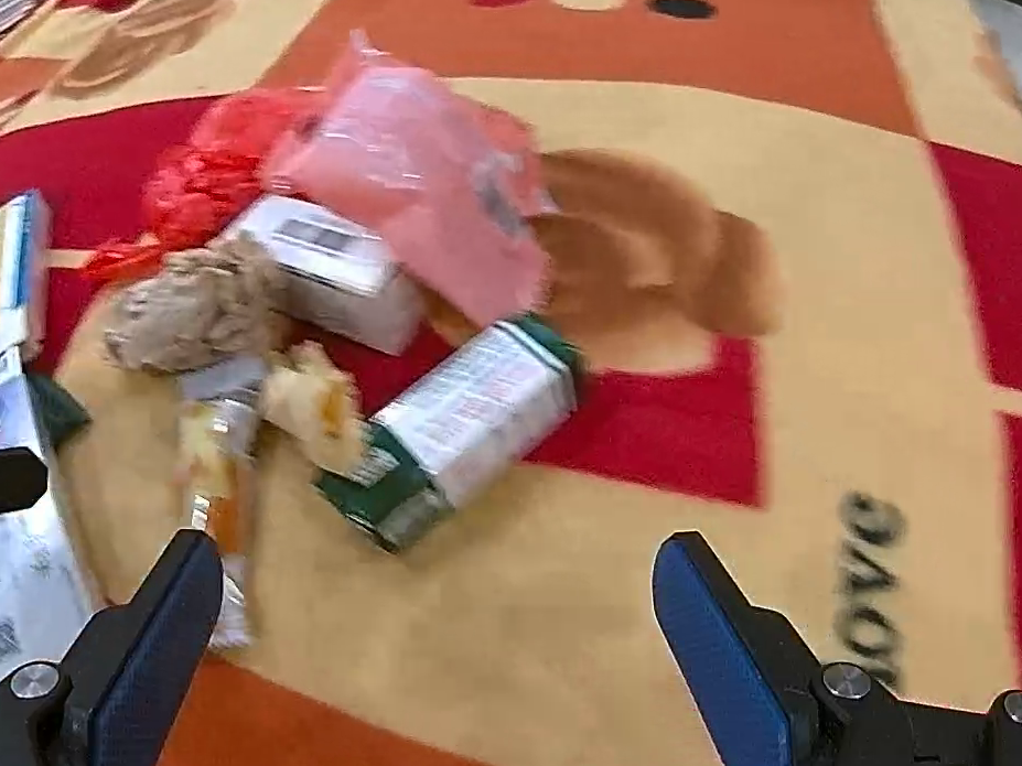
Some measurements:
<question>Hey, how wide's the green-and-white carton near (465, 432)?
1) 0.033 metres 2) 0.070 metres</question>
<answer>1</answer>
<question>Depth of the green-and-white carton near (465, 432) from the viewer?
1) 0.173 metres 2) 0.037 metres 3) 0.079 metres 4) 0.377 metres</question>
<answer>1</answer>
